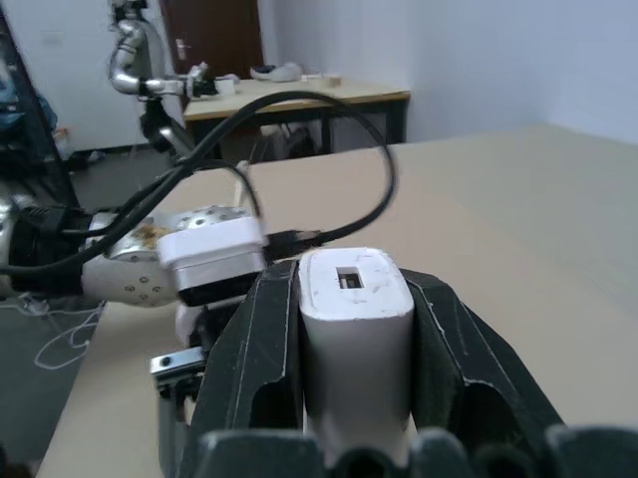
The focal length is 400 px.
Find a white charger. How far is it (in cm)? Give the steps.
Location: (355, 299)
Opposite edges: (305, 359), (410, 355)
Apparent size = sqrt((410 - 305)^2 + (359 - 355)^2) = 105 px
Physical size ≈ 2.0 cm
Distance = focal length * physical size / apparent size = 400 * 2.0 / 105 = 7.6 cm
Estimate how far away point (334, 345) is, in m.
0.07
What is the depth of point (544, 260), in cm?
37.5
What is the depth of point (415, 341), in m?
0.07
